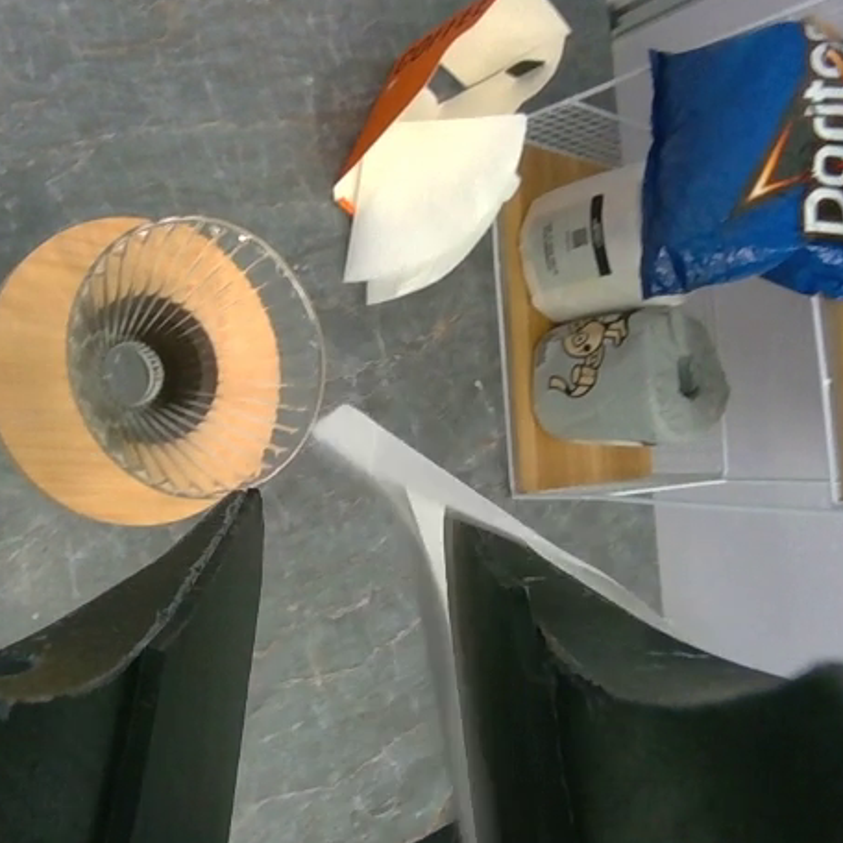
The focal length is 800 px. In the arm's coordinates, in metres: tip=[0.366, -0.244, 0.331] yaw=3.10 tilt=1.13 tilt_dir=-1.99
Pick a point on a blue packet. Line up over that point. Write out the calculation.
Blue packet: at (825, 135)
Where the gripper would land: (55, 510)
Error right in the picture ~ 0.377 m
Error up in the picture ~ 0.207 m
Picture right, in the arm's axes = (cos(yaw), sin(yaw)) = (cos(3.10), sin(3.10)) = (-0.999, 0.042)
Picture up, in the arm's axes = (-sin(yaw), cos(yaw)) = (-0.042, -0.999)
Move = error right * picture right + error up * picture up = 0.377 * (-0.999, 0.042) + 0.207 * (-0.042, -0.999) = (-0.385, -0.191) m
Target = tip + move = (0.366, -0.244) + (-0.385, -0.191) = (-0.019, -0.435) m
Length of the move = sqrt((-0.385)**2 + (-0.191)**2) = 0.430 m
Lined up before the move (within 0.02 m)? 0.430 >= 0.02, so no
